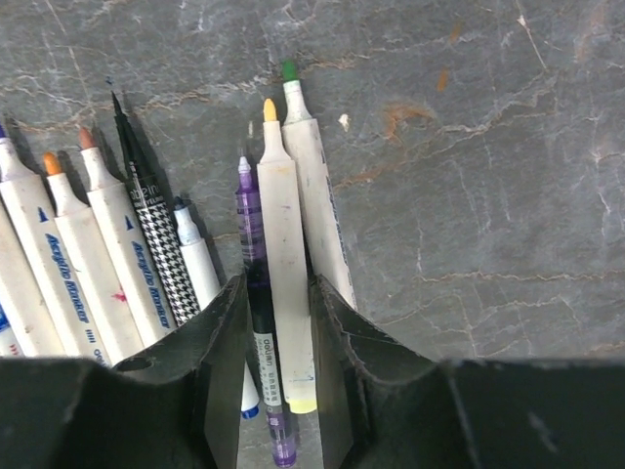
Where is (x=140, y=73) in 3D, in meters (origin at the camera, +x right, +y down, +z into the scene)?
(-0.057, -0.053, 0.136)

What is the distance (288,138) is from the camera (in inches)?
5.66

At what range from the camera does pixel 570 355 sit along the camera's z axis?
0.186 meters

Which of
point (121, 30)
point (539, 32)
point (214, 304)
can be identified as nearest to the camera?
point (214, 304)

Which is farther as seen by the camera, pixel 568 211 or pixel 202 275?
pixel 568 211

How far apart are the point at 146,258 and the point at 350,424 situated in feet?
0.349

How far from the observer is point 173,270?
14.5 cm

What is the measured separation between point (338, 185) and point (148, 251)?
7.2 centimetres

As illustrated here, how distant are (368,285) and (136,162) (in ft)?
0.314

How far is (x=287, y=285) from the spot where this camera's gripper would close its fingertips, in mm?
4

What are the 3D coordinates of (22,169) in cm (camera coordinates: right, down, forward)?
(-9.5, -2.1, 13.1)

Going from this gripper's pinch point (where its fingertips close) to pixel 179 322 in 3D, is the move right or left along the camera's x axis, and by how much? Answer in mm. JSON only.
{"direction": "left", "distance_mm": 36}

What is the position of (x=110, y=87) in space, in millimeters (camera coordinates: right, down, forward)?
(-67, -49, 135)

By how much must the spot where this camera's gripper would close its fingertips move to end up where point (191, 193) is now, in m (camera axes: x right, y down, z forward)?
(-0.031, -0.032, -0.003)

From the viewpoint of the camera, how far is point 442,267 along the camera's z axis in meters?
0.168

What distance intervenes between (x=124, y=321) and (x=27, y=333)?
0.103 ft

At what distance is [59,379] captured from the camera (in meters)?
0.032

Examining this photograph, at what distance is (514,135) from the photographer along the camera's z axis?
0.533ft

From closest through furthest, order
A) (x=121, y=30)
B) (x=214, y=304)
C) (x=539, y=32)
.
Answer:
(x=214, y=304), (x=121, y=30), (x=539, y=32)

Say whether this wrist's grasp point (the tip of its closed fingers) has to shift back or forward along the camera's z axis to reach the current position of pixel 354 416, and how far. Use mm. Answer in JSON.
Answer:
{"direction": "back", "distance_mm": 92}

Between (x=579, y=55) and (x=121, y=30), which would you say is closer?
(x=121, y=30)

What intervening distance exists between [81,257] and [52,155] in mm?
35

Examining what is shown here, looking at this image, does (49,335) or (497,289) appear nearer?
(49,335)

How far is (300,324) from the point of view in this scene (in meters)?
0.150

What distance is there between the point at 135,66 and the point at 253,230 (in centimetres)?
6.7

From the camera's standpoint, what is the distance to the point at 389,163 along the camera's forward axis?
156 mm

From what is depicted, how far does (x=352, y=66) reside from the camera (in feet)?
0.483
